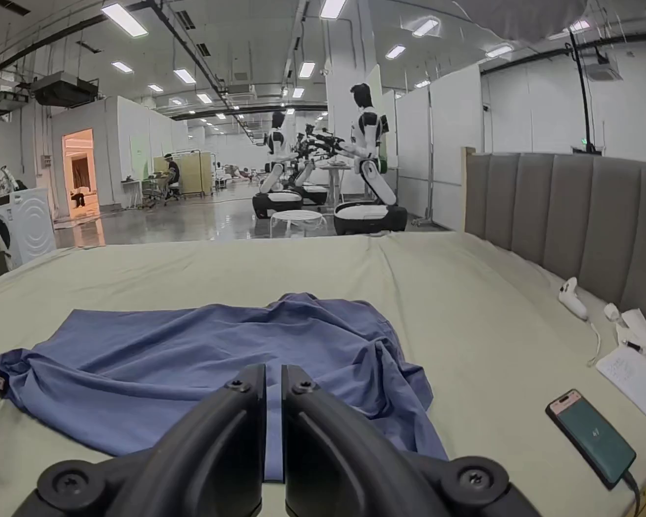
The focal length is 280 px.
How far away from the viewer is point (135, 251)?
91.2 centimetres

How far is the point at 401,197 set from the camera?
167.86 inches

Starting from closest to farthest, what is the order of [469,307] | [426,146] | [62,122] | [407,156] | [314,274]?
[469,307], [314,274], [426,146], [407,156], [62,122]

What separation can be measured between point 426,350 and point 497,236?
0.773m

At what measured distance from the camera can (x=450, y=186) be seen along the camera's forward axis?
2960mm

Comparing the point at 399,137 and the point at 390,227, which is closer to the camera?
the point at 390,227

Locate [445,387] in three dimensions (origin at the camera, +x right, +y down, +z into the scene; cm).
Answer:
(16.9, 16.8, 32.9)

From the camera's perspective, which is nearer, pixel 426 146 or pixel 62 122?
pixel 426 146

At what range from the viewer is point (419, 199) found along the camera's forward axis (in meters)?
3.695

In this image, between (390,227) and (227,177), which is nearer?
(390,227)

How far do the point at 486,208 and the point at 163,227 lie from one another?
4.431 m

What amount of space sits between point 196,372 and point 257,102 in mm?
8897

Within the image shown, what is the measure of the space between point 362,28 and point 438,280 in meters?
6.878

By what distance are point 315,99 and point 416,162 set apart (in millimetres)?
5577

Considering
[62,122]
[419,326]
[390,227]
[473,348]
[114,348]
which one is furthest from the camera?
[62,122]

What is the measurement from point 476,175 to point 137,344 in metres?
1.261

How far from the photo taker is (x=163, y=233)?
3582mm

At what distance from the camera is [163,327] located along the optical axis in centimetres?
41.2

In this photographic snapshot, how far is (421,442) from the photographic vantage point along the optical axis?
0.761 ft

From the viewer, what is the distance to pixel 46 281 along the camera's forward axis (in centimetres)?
57.1

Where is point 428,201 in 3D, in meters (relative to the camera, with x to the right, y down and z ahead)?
(1.386, -0.719, 3.467)

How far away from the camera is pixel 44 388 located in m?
0.224

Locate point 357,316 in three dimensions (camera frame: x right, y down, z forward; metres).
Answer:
(0.061, 0.100, 0.479)
